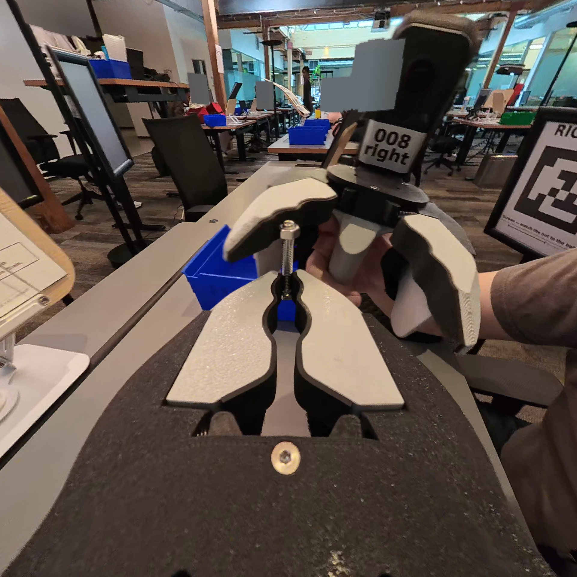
Please tell me the depth of the grey table near column 108, row 312 as seen from the camera.
~19.5 inches
Please tell me the depth of the silver threaded bolt near column 286, row 256 as seen from the camera.
~4.6 inches
Please tell me the depth of pixel column 229, row 376 as seen from the camera.
~2.8 inches
Please tell me the depth of pixel column 217, row 139 as seen from the camera.
~155.1 inches
Please tell me the depth of pixel column 365, row 334 as seen from the camera.
~3.4 inches
Please tell me the depth of the hex nut near column 289, row 231 as seen from the camera.
~4.3 inches
